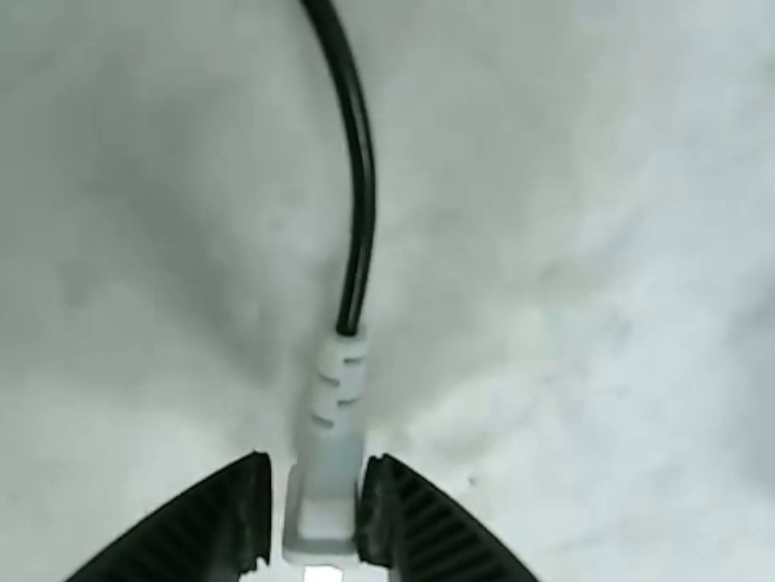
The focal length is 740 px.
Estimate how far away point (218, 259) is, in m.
0.116
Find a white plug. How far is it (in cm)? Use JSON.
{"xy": [330, 446], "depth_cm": 12.5}
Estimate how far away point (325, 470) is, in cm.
12.5
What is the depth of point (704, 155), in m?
0.096
